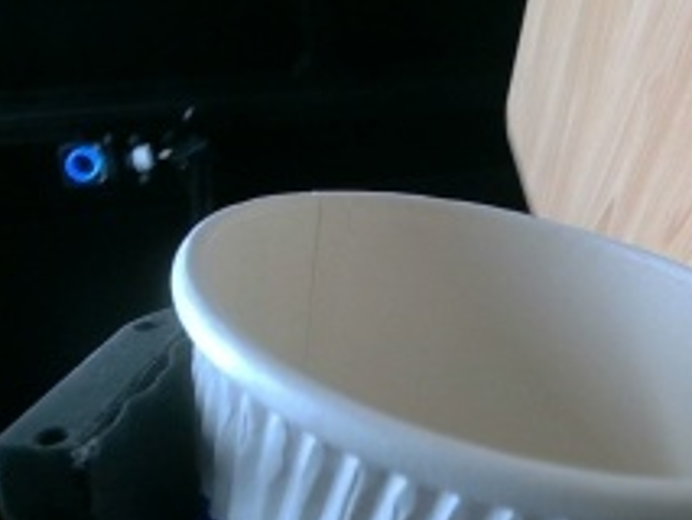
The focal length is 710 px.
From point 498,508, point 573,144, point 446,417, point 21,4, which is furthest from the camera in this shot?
point 21,4

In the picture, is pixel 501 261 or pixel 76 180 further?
pixel 76 180

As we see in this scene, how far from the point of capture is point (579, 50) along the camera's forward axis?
0.417 metres

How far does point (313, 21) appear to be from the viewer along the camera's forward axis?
4.326ft

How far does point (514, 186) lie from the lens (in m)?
1.308

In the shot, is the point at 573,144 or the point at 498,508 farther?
the point at 573,144

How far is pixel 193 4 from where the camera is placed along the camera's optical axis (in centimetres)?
128.5

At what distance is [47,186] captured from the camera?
55.20 inches

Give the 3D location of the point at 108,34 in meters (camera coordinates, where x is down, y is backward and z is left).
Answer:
(-0.392, -1.320, 0.406)

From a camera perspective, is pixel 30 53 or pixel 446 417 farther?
pixel 30 53

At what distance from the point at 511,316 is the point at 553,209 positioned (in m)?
0.383

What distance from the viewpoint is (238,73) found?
1389mm

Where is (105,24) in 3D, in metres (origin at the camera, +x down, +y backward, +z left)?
(-0.404, -1.306, 0.406)

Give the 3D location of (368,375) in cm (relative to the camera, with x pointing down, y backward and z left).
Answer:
(1.9, -11.6, -0.4)

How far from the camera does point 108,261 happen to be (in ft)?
4.430

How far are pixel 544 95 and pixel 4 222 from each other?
117.9 cm

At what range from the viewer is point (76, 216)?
4.597 feet

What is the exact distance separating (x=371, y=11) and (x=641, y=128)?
104.3 cm

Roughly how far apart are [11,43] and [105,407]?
4.664 ft

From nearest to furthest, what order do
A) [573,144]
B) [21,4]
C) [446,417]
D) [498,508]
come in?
[498,508] < [446,417] < [573,144] < [21,4]

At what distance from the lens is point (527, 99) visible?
1.743ft

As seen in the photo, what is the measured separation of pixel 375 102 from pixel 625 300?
1290mm

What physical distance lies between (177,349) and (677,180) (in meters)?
0.288
